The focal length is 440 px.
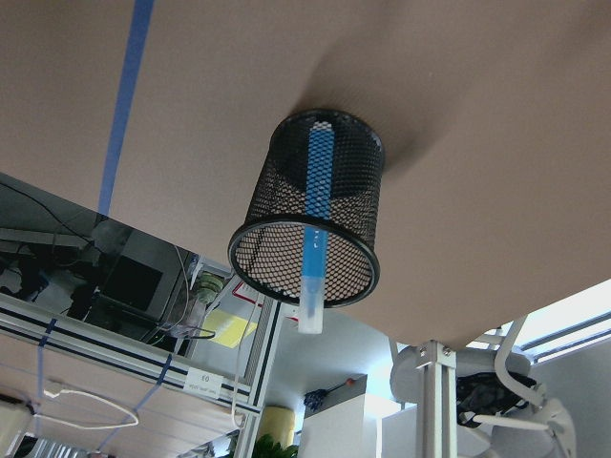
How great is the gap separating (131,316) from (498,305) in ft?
4.356

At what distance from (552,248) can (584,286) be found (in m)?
0.068

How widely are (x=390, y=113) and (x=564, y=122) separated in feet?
0.344

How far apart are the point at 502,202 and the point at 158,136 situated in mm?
265

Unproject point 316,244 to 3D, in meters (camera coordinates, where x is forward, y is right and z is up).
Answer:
(0.297, 0.007, -0.012)

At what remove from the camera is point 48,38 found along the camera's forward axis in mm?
284

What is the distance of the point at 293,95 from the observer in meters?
0.287

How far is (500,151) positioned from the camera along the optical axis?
0.294 metres

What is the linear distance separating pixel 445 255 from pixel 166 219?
0.262 meters

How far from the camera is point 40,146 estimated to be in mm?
369

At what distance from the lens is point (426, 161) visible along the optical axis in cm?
31.2

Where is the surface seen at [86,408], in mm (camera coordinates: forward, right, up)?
(1255, -627, -519)

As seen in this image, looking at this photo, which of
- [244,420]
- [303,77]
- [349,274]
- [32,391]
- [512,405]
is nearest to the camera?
[303,77]

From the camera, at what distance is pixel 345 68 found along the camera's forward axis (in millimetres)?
265

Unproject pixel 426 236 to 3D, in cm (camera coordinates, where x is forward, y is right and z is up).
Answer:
(37.6, 10.3, -0.7)

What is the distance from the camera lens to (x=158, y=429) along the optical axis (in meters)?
1.320

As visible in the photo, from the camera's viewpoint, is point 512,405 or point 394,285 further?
point 512,405

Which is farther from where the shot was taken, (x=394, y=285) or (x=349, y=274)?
(x=394, y=285)

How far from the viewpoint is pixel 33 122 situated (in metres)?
0.348

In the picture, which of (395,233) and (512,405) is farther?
(512,405)

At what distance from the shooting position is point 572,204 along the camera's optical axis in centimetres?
32.0

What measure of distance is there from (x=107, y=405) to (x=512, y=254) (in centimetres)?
117.0

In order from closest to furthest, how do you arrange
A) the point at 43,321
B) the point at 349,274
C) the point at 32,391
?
1. the point at 349,274
2. the point at 43,321
3. the point at 32,391
